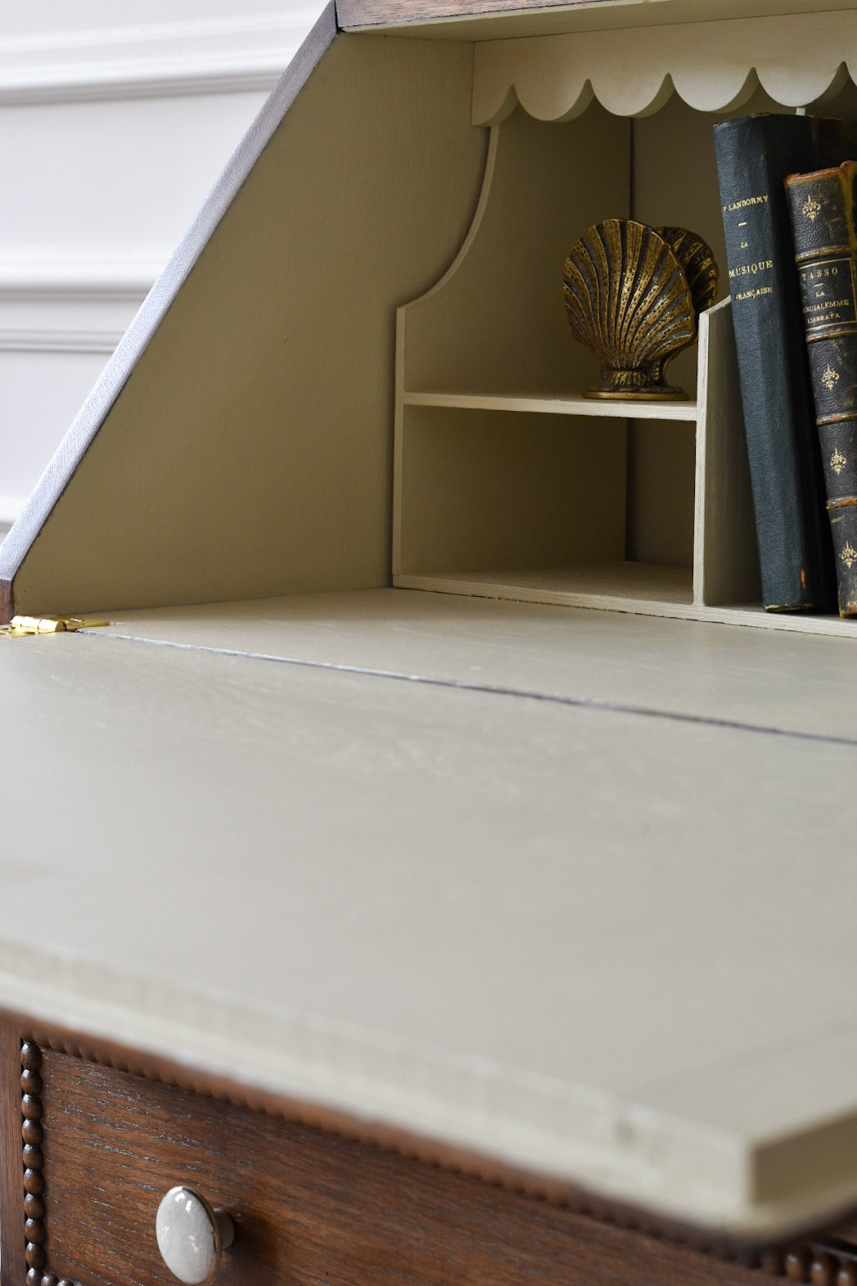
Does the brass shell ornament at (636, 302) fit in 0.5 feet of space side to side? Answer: Yes
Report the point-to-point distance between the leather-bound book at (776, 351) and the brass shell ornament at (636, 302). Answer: approx 0.4 feet
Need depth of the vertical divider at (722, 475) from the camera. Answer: About 4.2 feet from the camera.
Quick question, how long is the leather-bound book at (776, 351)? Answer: Looks like 0.8 feet.
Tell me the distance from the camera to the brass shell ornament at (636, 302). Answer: The camera is 4.5 feet from the brass shell ornament at (636, 302).
